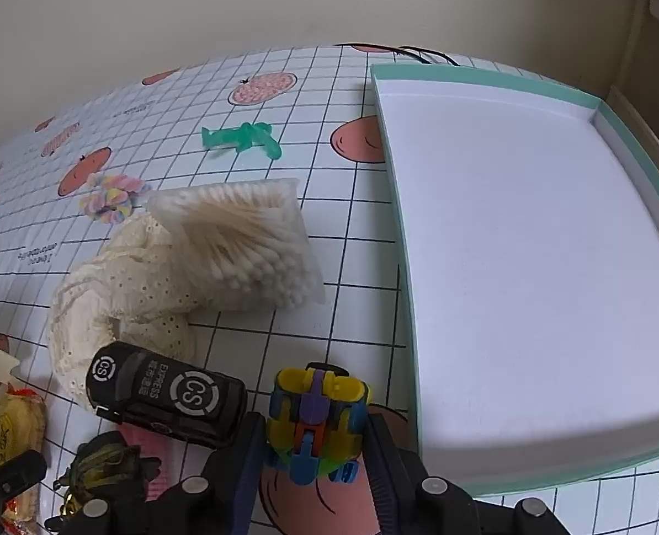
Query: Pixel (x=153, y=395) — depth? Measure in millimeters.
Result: Approximately 107 millimeters.
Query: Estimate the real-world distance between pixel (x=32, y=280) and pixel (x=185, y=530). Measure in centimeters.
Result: Approximately 27.3 centimeters.
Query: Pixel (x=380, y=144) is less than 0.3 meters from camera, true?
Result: Yes.
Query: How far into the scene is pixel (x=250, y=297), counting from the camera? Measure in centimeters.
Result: Approximately 14.7 centimeters.
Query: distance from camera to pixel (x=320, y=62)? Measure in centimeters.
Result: Approximately 32.6 centimeters.
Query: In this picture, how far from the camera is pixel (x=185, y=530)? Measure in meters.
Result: Approximately 0.050 meters.
